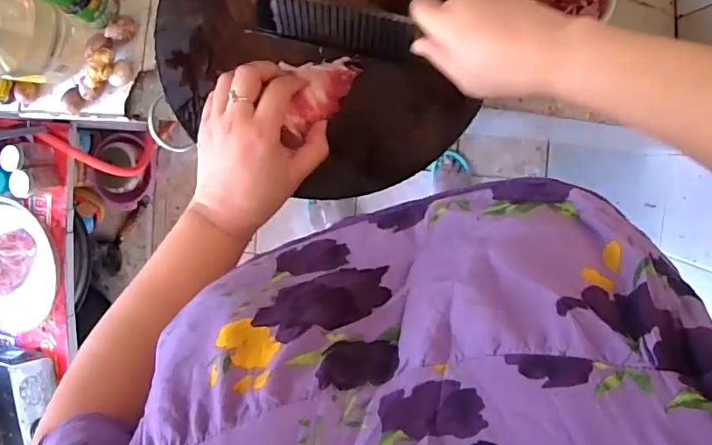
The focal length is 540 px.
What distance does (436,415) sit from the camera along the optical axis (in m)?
0.207

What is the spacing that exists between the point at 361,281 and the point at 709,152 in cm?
22.1

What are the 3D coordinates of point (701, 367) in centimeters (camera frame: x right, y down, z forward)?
(13.5, 6.1, 17.6)

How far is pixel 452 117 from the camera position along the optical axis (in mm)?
463

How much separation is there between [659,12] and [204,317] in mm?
848

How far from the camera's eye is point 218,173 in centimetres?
40.4

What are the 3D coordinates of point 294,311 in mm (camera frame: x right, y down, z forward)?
(-30, 44, 262)

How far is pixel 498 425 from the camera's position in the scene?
19.4 cm

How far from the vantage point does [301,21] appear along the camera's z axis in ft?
1.476

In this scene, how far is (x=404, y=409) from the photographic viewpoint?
0.212 metres

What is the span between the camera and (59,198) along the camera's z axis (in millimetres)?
831

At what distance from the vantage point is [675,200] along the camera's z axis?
0.779 meters

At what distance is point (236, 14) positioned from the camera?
1.476ft

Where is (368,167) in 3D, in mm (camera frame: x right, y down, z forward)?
(11, -48, 469)
